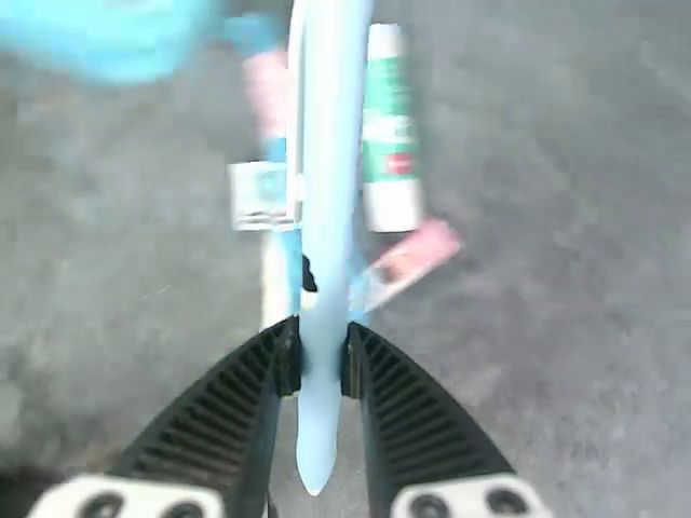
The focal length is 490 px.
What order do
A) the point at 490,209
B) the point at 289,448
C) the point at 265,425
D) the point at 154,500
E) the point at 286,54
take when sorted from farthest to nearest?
the point at 289,448, the point at 490,209, the point at 286,54, the point at 265,425, the point at 154,500

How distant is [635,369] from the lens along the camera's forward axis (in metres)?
0.257

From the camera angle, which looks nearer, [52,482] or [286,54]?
[286,54]

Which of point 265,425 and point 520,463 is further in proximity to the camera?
point 520,463

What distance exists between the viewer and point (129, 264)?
0.223 metres

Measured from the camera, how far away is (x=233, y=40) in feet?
0.652

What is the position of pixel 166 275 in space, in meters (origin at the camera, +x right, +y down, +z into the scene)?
(-0.088, 0.008, 0.226)

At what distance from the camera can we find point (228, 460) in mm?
82

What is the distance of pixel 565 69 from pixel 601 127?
1.23 inches

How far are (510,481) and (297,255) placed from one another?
15.1 cm

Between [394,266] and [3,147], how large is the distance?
0.173 m

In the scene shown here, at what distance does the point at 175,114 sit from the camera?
205 millimetres

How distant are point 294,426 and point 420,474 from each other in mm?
181

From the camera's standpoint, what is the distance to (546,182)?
0.731ft

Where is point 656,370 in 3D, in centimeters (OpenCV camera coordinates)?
(15.9, 5.9, 25.8)

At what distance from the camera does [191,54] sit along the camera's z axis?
0.199m

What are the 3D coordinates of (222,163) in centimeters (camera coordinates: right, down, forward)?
(-5.8, -4.2, 21.3)

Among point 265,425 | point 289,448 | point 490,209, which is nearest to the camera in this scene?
point 265,425

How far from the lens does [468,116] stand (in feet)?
0.699

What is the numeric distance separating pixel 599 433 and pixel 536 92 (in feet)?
0.607

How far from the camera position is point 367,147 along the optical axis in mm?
200

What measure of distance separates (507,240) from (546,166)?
37 millimetres

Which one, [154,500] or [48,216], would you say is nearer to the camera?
[154,500]
